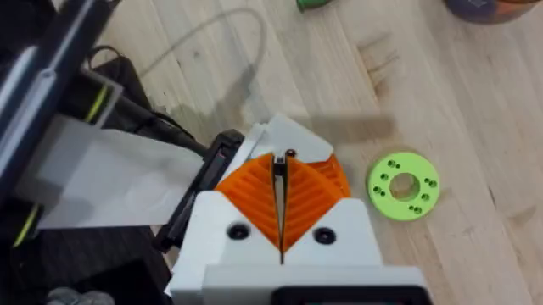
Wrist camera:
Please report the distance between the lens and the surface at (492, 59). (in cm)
Roughly 39.4 cm from the viewpoint.
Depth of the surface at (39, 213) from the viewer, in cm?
I'd say 14.0 cm.
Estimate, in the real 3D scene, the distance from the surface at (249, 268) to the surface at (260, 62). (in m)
My estimate is 0.350 m.
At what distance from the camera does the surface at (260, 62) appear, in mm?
414 mm from the camera.
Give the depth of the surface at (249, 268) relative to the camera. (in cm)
I'd say 9.9 cm.
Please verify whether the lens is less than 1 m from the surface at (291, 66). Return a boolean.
True
